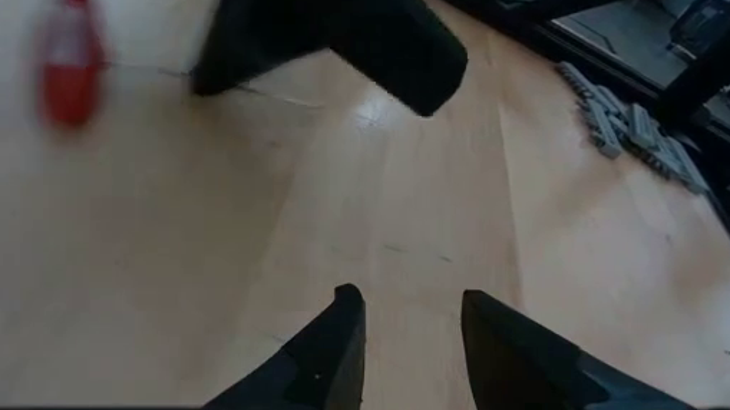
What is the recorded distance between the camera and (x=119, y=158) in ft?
0.617

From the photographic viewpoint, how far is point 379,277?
20.4 cm

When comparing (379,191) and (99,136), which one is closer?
(99,136)

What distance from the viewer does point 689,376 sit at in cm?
25.0

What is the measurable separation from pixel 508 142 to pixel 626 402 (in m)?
0.308

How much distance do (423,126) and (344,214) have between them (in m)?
0.114

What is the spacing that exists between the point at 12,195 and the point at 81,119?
4.7 centimetres

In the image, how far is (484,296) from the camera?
0.329ft

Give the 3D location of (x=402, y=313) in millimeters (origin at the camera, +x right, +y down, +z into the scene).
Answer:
(16, 46, 195)

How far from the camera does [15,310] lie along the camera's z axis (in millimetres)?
135

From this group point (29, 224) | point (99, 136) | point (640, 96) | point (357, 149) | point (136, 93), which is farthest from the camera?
point (640, 96)

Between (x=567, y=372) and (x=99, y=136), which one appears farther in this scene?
(x=99, y=136)

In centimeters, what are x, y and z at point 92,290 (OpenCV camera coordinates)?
(-8.8, 2.8, 14.8)

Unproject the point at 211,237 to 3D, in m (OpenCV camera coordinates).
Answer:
(-0.060, 0.013, 0.181)

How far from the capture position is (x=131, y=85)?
0.220m

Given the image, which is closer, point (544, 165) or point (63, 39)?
point (63, 39)

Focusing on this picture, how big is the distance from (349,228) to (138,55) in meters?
0.139

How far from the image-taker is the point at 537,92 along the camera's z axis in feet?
1.455

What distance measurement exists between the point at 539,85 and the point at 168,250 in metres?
0.402

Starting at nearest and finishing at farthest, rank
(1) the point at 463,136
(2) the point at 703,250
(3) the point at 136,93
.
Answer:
1. (3) the point at 136,93
2. (1) the point at 463,136
3. (2) the point at 703,250

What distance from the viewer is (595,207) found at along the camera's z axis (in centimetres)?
33.7

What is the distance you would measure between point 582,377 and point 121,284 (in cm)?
14.4

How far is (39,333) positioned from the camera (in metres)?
0.133
